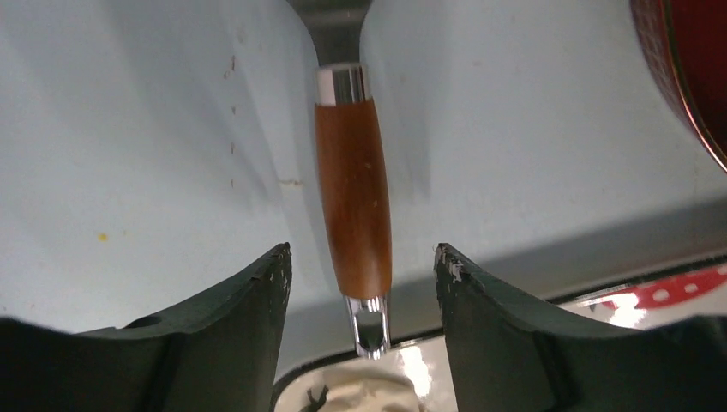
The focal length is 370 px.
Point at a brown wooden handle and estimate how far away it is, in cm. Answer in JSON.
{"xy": [353, 197], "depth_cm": 12.9}
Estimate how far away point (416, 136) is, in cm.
14.5
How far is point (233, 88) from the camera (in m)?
0.133
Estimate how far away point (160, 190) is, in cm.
15.0
